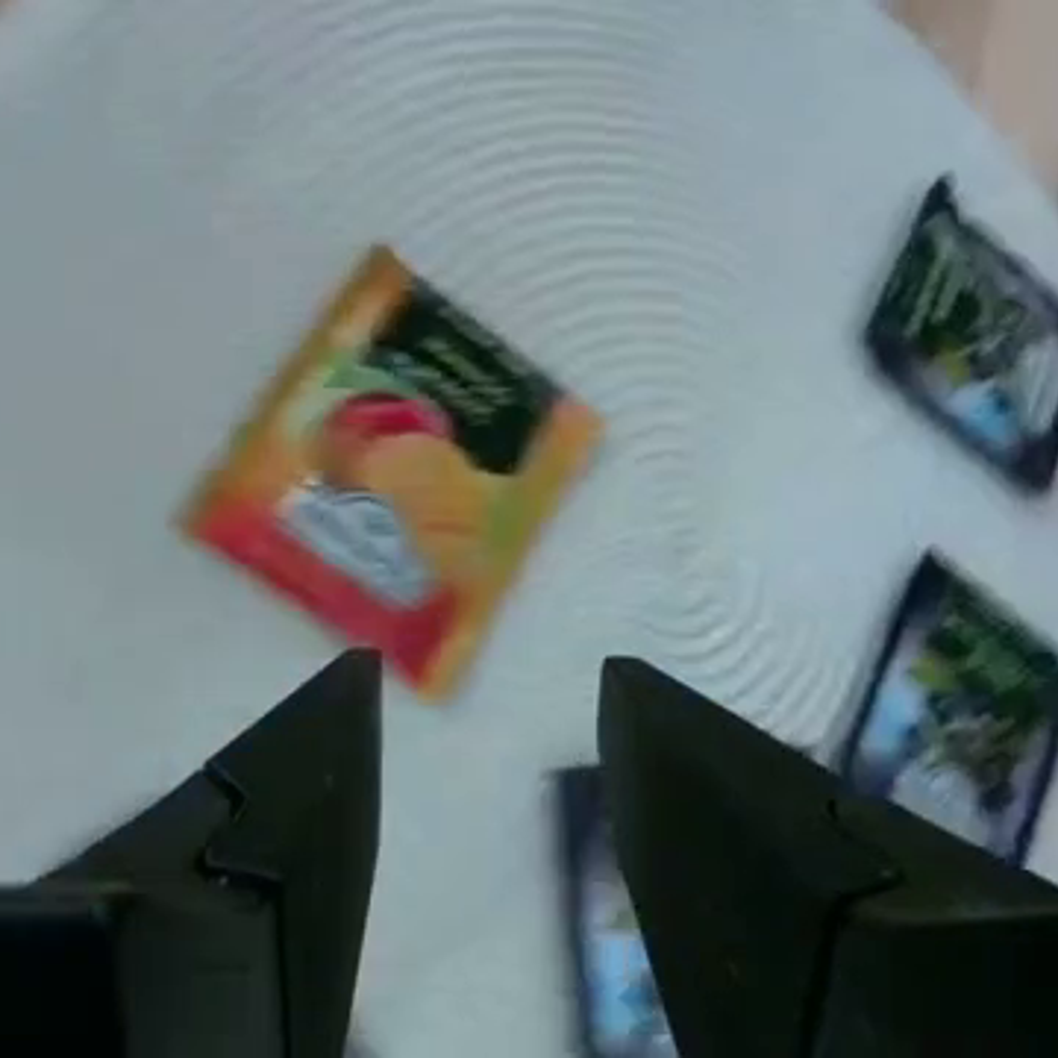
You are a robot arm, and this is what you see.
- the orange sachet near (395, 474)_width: 6.7 cm
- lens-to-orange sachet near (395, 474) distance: 20.6 cm
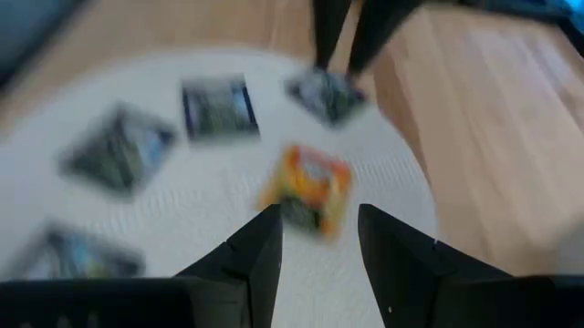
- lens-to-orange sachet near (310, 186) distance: 25.4 cm
